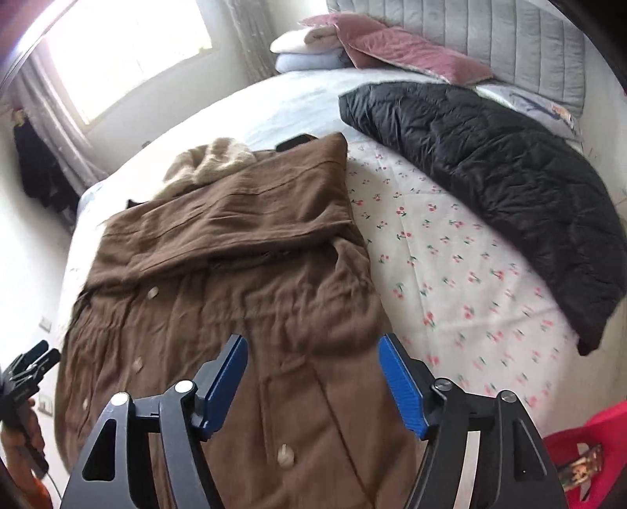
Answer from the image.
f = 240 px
Quick one: depth of the floral sheet at pixel column 450, row 274? Answer in a sentence. Answer: The depth at the floral sheet at pixel column 450, row 274 is 8.6 in.
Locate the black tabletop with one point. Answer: This photo doesn't show any black tabletop.
How much is the distance from the spot at pixel column 446, row 254 to the spot at pixel column 189, row 258? Answer in a sentence. Answer: The estimated distance from the spot at pixel column 189, row 258 to the spot at pixel column 446, row 254 is 11.9 in.
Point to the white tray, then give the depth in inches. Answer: I can't answer that: there isn't a white tray in the photo.
